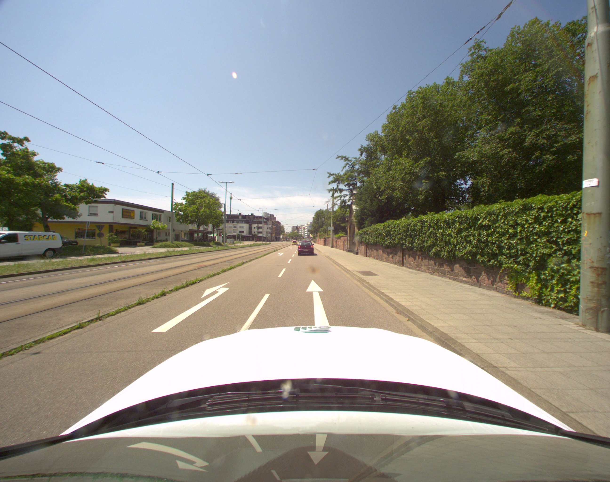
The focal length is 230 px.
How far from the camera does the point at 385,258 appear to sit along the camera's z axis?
14.6 m

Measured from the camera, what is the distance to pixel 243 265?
45.5 feet

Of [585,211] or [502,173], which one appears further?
[502,173]

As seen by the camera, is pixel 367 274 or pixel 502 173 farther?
pixel 502 173

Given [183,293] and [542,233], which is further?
[183,293]

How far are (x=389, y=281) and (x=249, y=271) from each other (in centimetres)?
675

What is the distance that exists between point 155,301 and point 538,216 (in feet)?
29.5

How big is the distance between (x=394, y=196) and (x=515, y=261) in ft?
32.7

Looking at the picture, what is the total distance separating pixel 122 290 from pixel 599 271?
10677mm

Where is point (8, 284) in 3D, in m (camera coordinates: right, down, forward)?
(-9.77, 1.42, 7.40)

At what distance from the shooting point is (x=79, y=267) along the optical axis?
11.1 metres

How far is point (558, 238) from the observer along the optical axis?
445 centimetres

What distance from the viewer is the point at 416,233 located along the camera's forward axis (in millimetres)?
9883

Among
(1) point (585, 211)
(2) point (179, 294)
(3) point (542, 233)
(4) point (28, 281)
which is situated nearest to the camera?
(1) point (585, 211)

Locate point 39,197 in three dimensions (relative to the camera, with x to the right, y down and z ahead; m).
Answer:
(-20.08, -3.09, 16.96)

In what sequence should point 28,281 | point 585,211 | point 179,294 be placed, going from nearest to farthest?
1. point 585,211
2. point 179,294
3. point 28,281

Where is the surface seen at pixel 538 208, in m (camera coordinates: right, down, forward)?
(4.88, -0.65, 4.86)

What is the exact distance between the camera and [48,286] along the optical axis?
7.05 metres

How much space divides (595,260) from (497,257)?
230cm

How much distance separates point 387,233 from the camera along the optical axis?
13269 millimetres

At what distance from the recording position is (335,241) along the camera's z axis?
38228mm

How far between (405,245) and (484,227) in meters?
5.27

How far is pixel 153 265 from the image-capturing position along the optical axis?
1304cm
